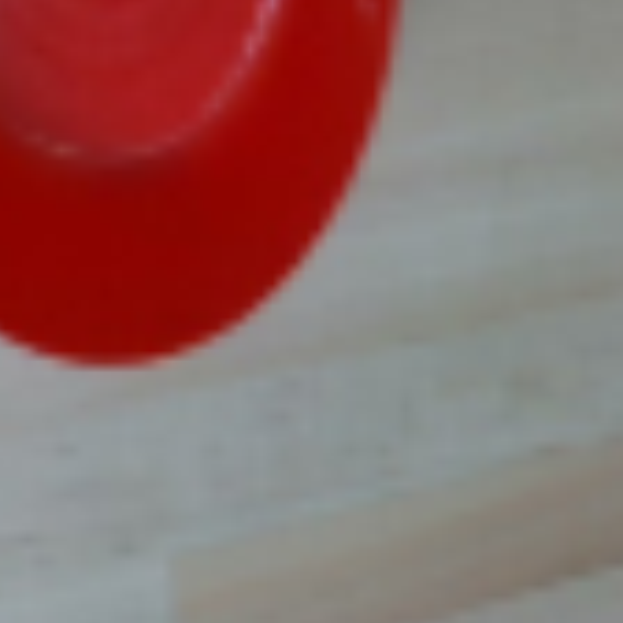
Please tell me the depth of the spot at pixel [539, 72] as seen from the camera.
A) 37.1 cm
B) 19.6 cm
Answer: A) 37.1 cm
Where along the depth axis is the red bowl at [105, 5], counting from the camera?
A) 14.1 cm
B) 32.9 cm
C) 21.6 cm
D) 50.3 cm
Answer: B) 32.9 cm
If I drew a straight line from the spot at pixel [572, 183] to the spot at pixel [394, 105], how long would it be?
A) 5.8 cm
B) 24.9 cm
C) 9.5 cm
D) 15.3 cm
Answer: A) 5.8 cm
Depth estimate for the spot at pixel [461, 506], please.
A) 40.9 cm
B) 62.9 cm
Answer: A) 40.9 cm
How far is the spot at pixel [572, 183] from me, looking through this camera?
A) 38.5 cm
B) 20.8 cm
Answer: A) 38.5 cm
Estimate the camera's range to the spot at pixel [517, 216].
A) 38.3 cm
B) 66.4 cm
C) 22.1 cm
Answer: A) 38.3 cm
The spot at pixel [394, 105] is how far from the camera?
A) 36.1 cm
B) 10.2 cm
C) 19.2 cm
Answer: A) 36.1 cm
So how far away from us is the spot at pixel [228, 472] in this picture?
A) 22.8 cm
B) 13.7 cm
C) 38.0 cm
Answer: C) 38.0 cm
